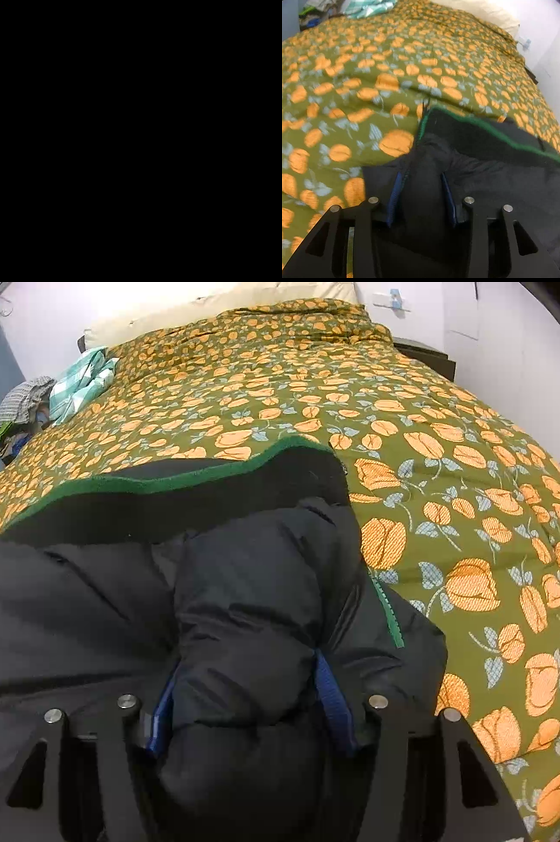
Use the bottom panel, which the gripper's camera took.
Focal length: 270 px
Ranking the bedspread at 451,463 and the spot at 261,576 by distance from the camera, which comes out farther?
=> Out of the bedspread at 451,463 and the spot at 261,576, the one further from the camera is the bedspread at 451,463.
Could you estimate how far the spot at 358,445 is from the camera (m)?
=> The spot at 358,445 sits 0.264 metres from the camera.
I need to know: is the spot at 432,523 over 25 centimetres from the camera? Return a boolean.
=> False
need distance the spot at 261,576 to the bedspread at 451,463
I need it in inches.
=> The spot at 261,576 and the bedspread at 451,463 are 10.0 inches apart.
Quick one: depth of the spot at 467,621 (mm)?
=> In camera coordinates, the spot at 467,621 has a depth of 145 millimetres.
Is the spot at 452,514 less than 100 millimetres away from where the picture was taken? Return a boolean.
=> False
